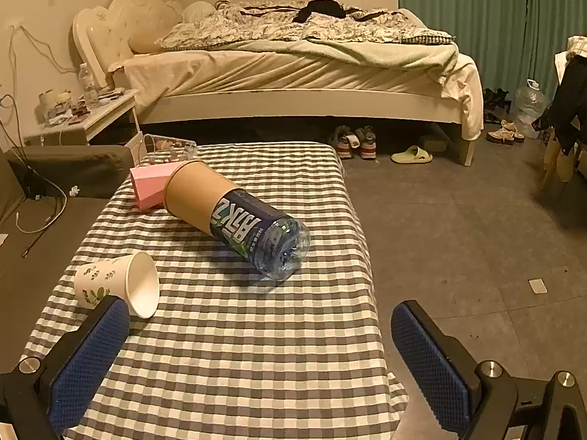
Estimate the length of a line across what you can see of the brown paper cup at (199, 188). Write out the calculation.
Actual span ≈ 7.7 cm
Edges: (182, 219), (211, 168)
Span in pixels = √((211 - 182)² + (219 - 168)²) = 59 px
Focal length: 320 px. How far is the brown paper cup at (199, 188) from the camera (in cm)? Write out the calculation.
Distance from the camera = focal length × actual span / span in pixels = 320 × 7.7 / 59 = 41.8 cm
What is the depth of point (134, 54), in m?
1.69
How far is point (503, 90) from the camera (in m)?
2.44
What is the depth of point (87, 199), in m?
0.91
